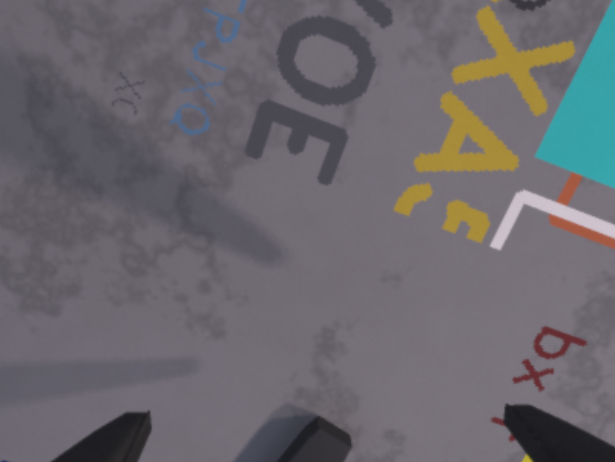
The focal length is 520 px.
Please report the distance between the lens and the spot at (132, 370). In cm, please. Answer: Approximately 16.9 centimetres
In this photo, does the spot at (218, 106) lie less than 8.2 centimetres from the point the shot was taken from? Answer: No
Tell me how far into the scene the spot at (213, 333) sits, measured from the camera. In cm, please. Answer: Approximately 16.6 centimetres
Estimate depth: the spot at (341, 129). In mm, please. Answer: Approximately 153 millimetres
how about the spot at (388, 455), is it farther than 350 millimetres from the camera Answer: No
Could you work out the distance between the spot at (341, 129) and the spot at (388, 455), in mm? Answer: Approximately 112 millimetres
